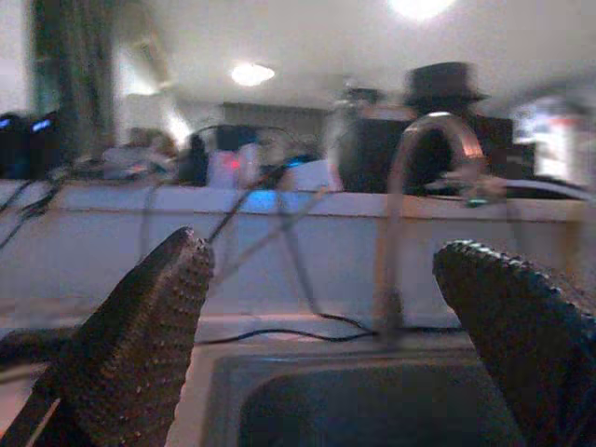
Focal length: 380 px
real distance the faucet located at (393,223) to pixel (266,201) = 19.1 cm
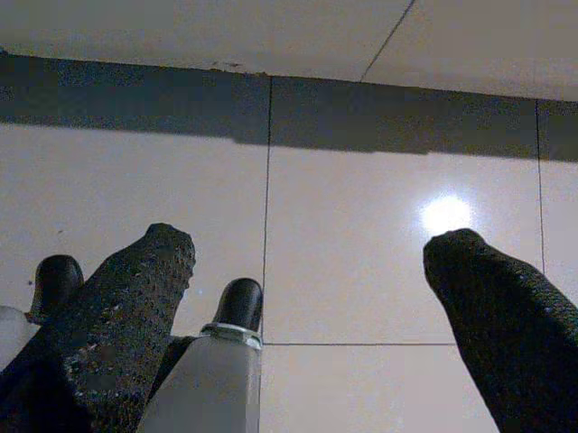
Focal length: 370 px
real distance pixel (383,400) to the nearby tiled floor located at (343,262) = 26.0 cm
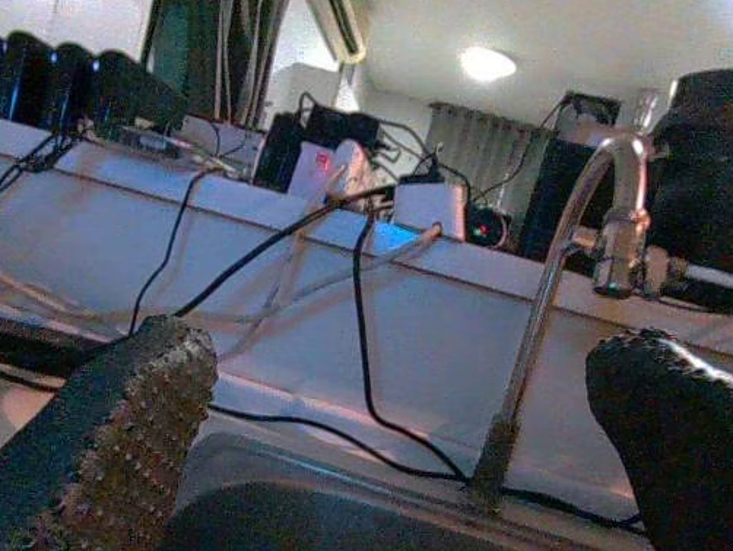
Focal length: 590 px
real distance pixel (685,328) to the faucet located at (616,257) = 25.5 cm
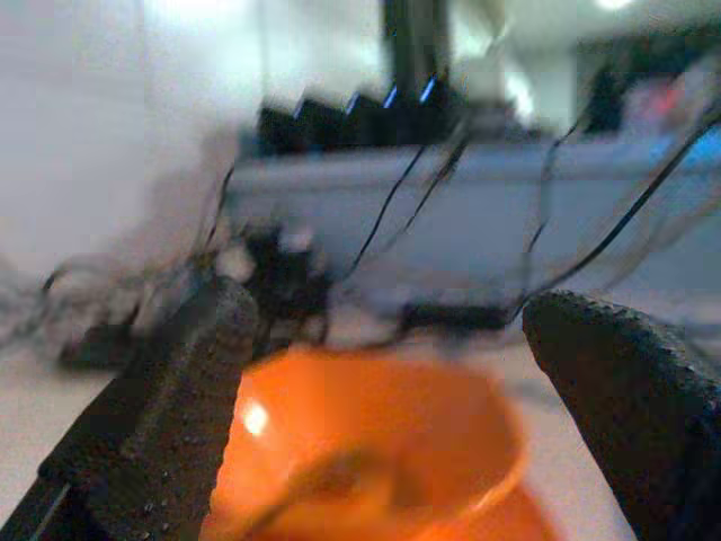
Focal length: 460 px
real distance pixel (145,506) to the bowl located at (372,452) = 27.1 cm
